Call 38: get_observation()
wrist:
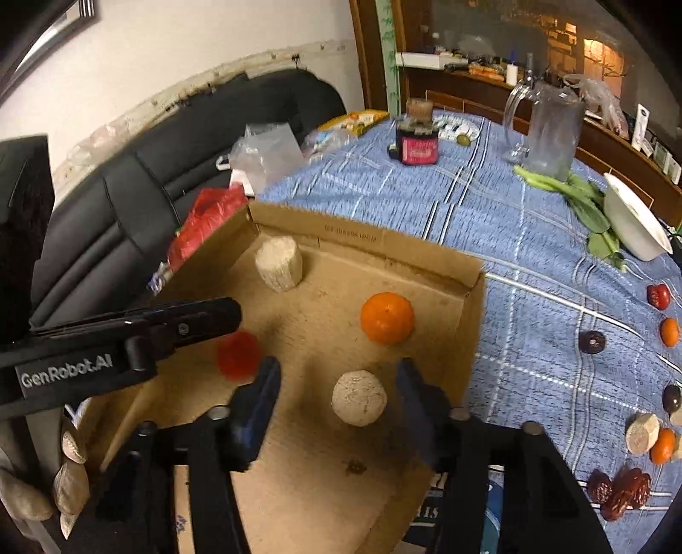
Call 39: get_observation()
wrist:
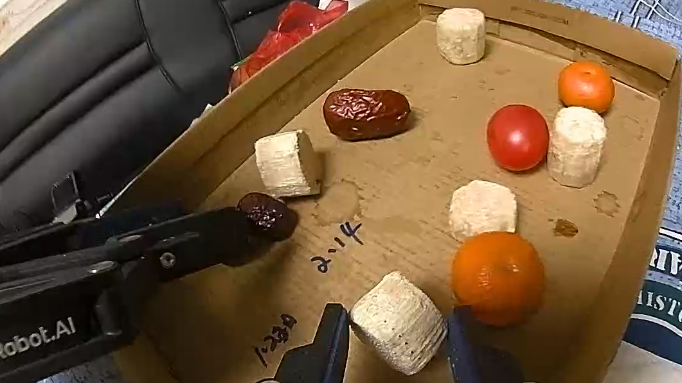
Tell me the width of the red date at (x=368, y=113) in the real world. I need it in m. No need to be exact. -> ~0.03 m
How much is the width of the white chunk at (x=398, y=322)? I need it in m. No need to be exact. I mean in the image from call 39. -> ~0.03 m
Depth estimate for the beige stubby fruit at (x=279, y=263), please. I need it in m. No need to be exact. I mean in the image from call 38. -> ~0.18 m
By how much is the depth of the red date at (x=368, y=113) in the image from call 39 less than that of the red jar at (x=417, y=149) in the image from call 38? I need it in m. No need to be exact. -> 0.09 m
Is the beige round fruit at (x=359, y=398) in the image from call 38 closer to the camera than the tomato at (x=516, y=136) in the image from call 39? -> Yes
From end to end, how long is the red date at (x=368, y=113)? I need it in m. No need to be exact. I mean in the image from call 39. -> ~0.05 m
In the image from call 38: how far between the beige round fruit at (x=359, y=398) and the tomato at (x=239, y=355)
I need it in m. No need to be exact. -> ~0.08 m
